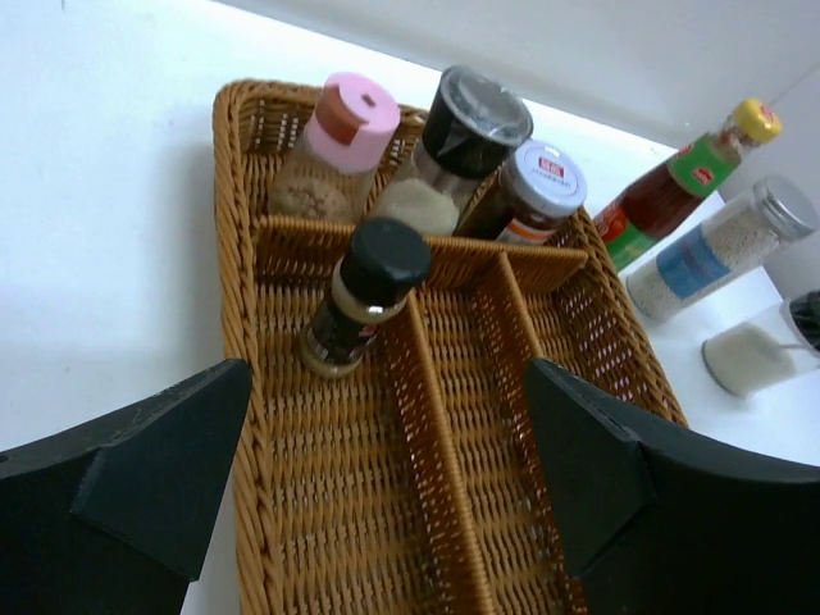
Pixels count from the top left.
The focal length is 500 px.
The distance from the fingertips to the wicker tray at (391, 493) is 16 cm.
In the pointing direction, the distance still to close between the jaws and the pink lid is 17 cm.
To center on the sauce bottle at (661, 197), the arm must translate right.
For the fingers to line up with the pink lid, the hand should shift 2 cm to the left.
From the viewpoint of this photo, the sauce bottle at (661, 197) is 38 cm away.
